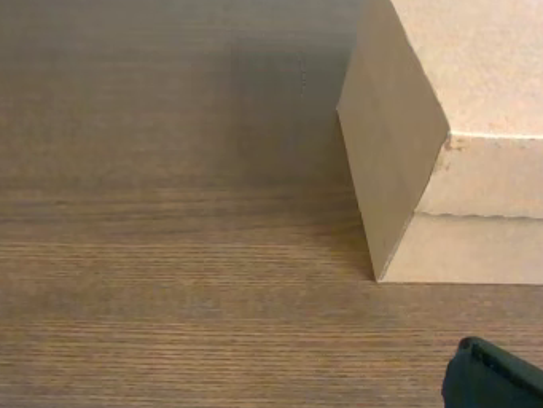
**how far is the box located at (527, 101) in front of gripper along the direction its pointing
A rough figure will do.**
0.11 m

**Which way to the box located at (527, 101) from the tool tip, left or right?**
Right

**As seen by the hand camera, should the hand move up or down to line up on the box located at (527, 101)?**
Up

